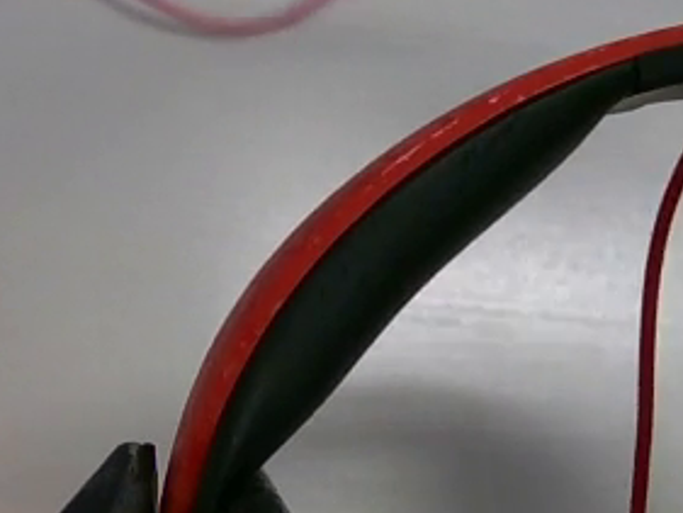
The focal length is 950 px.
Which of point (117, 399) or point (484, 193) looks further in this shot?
point (117, 399)

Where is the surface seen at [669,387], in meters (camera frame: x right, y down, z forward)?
(0.096, 0.039, 0.290)

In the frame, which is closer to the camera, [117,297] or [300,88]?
[117,297]

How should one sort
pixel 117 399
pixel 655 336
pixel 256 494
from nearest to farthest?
pixel 256 494, pixel 117 399, pixel 655 336

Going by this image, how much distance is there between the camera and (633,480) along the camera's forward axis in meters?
0.280

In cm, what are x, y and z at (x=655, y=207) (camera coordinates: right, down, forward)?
(9.4, -1.4, 30.4)

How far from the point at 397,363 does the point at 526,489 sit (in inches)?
2.02

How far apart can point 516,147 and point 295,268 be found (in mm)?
32

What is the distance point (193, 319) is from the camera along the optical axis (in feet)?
0.891

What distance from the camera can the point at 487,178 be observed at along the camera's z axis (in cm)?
12.5

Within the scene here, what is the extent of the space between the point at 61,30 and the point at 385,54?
9.9 centimetres

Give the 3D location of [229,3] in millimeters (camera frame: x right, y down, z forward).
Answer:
(-35, -77, 299)

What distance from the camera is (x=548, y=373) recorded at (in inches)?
11.20

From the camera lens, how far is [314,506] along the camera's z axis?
263 mm

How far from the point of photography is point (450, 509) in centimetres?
26.9

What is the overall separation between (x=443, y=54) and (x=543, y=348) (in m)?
0.095

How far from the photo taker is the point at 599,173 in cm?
30.4

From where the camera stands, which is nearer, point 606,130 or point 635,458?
point 635,458

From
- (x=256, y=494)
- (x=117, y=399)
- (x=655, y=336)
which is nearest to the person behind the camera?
(x=256, y=494)

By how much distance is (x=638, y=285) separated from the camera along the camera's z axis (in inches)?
11.66

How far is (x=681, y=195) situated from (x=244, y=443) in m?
0.221

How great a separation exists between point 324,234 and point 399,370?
6.39 inches

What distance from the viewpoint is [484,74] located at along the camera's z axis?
1.006 ft
